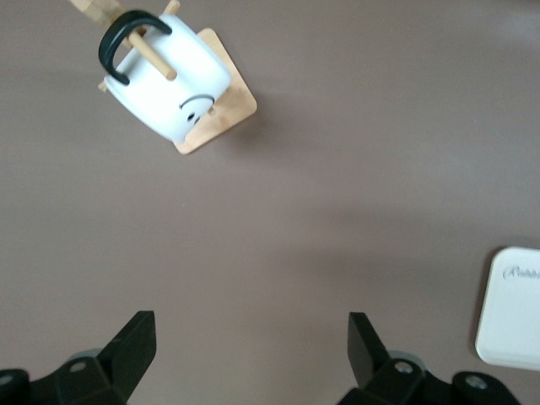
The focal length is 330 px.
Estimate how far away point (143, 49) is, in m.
0.254
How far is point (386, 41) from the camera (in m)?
0.554
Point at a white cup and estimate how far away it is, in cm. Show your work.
Location: (170, 105)
Endpoints: (126, 108), (192, 31)
Span in the image = √((192 − 126)² + (108 − 31)²) = 101 px
True span ≈ 9.0 cm
Depth = focal length × true span ÷ span in the image = 330 × 9.0 ÷ 101 = 29.4 cm
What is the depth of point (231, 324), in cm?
61.7
